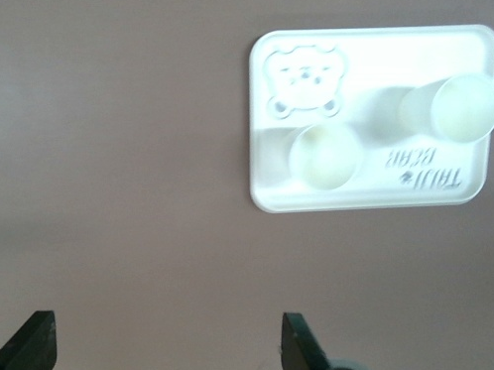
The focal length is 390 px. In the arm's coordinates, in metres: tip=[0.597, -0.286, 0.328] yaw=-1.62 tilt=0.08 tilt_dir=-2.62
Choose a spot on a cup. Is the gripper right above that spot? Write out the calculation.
Cup: pixel (457, 108)
Going straight down, the gripper lands at: (173, 195)
Error right in the picture ≈ 0.306 m
Error up in the picture ≈ 0.102 m
Picture right, in the arm's axes = (cos(yaw), sin(yaw)) = (cos(-1.62), sin(-1.62)) = (-0.049, -0.999)
Picture up, in the arm's axes = (-sin(yaw), cos(yaw)) = (0.999, -0.049)
Move = error right · picture right + error up · picture up = 0.306 · (-0.049, -0.999) + 0.102 · (0.999, -0.049) = (0.087, -0.311) m
New position = tip + move = (0.597, -0.286) + (0.087, -0.311) = (0.684, -0.597) m
Length of the move = √(0.087² + (-0.311)²) = 0.323 m
Lined up (within 0.02 m)? 0.323 ≥ 0.02, so no
